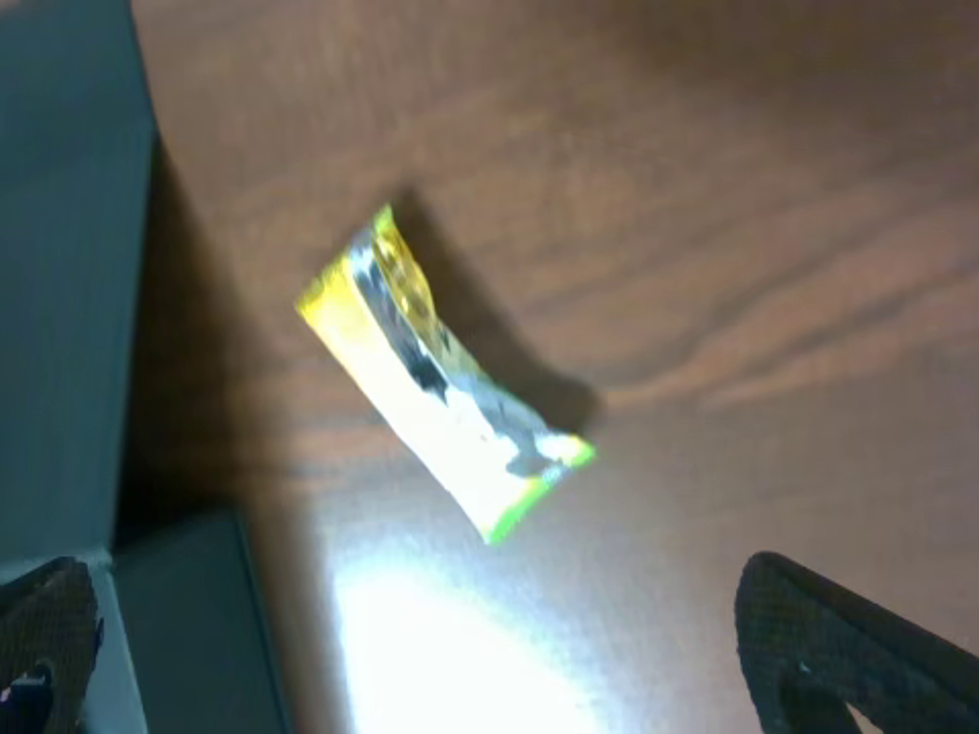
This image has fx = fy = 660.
The left/right displacement of the yellow-green snack packet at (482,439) relative to the tool tip is 25 millimeters to the right.
The forward offset of the yellow-green snack packet from the gripper's fingertips along the approach axis is 120 millimeters.
